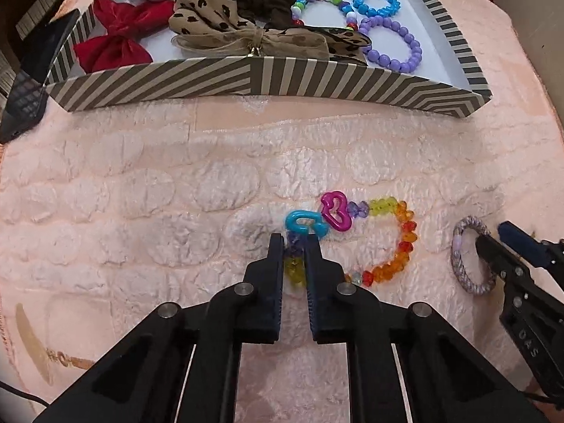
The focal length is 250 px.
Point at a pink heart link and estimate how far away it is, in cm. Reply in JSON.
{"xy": [329, 197], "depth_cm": 13.4}
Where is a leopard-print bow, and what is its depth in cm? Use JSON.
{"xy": [205, 9], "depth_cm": 11.9}
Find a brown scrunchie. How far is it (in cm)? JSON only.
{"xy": [269, 4], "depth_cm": 14.1}
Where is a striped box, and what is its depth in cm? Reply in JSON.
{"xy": [234, 74], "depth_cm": 11.9}
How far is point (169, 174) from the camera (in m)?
0.124
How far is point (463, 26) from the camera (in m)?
0.231
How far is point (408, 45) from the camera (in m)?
0.181
